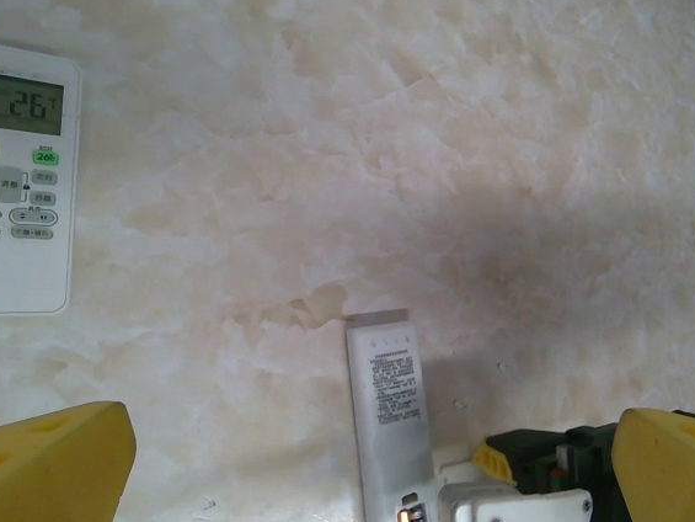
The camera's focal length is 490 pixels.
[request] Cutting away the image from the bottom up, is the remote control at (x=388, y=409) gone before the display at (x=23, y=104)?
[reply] Yes
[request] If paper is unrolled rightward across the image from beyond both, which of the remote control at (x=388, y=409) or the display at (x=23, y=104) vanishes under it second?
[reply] The remote control
